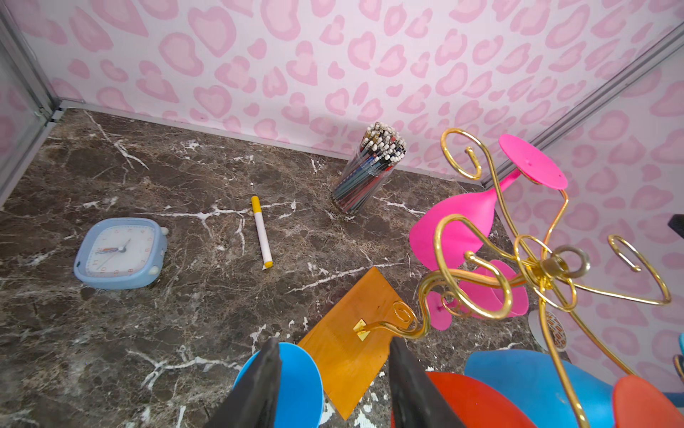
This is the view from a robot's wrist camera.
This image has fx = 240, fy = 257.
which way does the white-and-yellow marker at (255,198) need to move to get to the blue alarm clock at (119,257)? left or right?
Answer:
left
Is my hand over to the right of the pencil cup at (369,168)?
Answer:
no
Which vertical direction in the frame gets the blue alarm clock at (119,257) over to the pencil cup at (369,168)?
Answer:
up
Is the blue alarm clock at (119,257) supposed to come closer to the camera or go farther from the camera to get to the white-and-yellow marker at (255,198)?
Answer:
farther
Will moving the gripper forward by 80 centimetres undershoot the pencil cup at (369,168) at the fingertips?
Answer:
no
